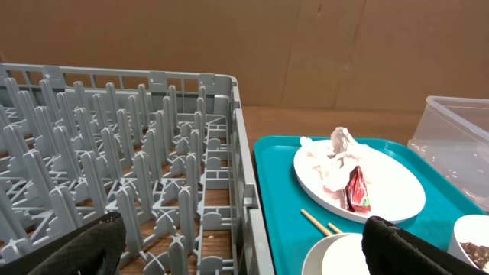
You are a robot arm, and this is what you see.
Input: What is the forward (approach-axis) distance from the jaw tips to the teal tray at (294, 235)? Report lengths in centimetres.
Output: about 14.2 centimetres
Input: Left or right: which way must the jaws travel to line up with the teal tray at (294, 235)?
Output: right
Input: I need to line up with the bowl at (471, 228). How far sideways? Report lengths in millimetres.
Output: right: 256 millimetres
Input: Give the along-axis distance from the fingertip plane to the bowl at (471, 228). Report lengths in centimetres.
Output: about 13.5 centimetres
